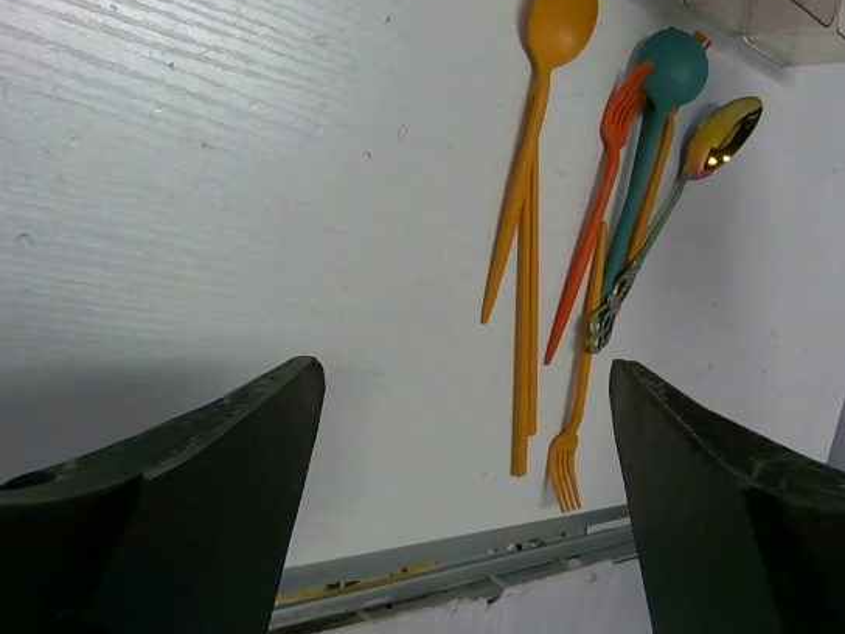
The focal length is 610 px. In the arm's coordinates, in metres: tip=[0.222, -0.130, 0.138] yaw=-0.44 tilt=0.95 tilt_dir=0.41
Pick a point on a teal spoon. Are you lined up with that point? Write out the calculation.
Teal spoon: at (678, 58)
Going straight down, the gripper lands at: (260, 293)
Gap right in the image ≈ 0.229 m
Gap up in the image ≈ 0.107 m
Image right, in the arm's axes = (cos(yaw), sin(yaw)) = (cos(-0.44), sin(-0.44)) = (0.905, -0.426)
Image up, in the arm's axes = (-sin(yaw), cos(yaw)) = (0.426, 0.905)
Move = gap right × image right + gap up × image up = 0.229 × (0.905, -0.426) + 0.107 × (0.426, 0.905) = (0.253, -0.001) m
New position = tip + move = (0.222, -0.130) + (0.253, -0.001) = (0.475, -0.131) m
Distance to move = √(0.253² + (-0.001)²) = 0.253 m
Lined up (within 0.02 m)? 0.253 ≥ 0.02, so no
